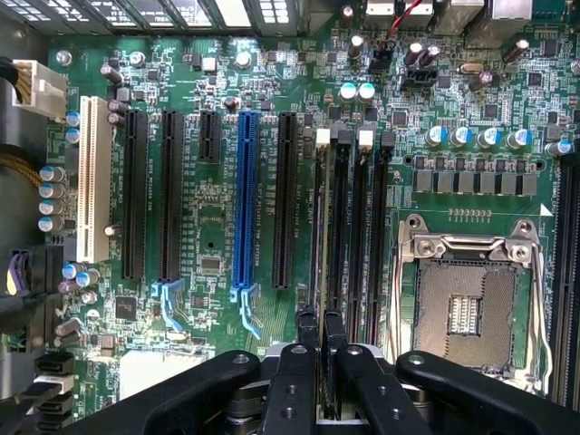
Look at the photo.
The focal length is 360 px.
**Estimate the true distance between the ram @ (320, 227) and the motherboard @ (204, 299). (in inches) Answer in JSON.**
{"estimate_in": 2.9}

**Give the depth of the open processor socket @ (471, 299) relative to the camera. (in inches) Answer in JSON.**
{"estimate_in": 7.2}

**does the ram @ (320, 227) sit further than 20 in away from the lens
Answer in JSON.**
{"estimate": false}

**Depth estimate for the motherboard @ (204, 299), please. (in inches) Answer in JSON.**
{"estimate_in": 7.6}

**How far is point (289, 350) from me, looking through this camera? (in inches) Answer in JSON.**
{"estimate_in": 4.4}

